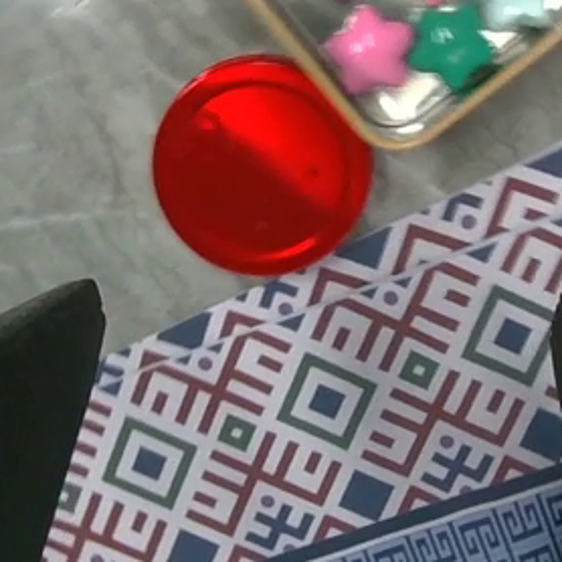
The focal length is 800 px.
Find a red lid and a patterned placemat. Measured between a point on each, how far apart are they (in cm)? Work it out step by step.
Red lid: at (263, 174), depth ~ 22.6 cm
Patterned placemat: at (330, 492), depth ~ 25.9 cm
Gap across the image ~ 10.4 cm
Depth gap = 25.9 - 22.6 = 3.3 cm
Distance = sqrt(gap across the image**2 + depth gap**2) = sqrt(10.4**2 + 3.3**2) = 10.9 cm
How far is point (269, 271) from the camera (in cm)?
23.2
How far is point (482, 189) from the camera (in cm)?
23.8
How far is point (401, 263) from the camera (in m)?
0.24
